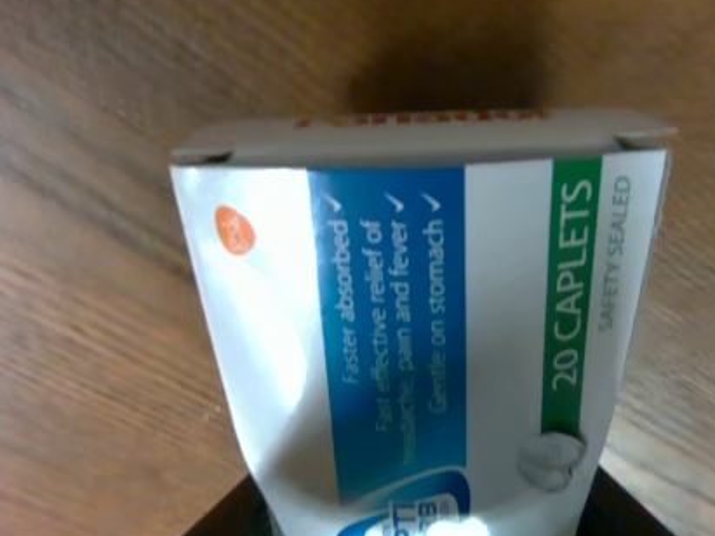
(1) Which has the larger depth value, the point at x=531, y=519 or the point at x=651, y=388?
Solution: point at x=651, y=388
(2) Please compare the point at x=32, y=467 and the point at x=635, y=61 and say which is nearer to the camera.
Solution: point at x=635, y=61
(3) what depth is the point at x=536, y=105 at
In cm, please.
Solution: 8.7
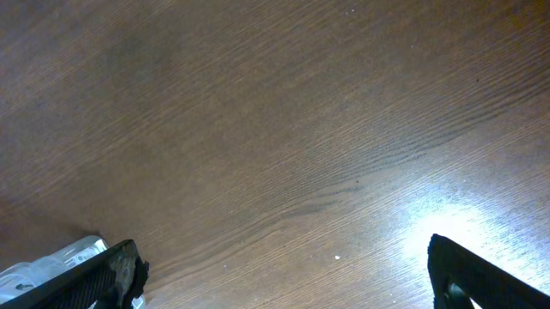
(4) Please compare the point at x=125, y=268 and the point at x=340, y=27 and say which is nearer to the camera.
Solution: point at x=125, y=268
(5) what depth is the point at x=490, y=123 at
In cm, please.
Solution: 29.1
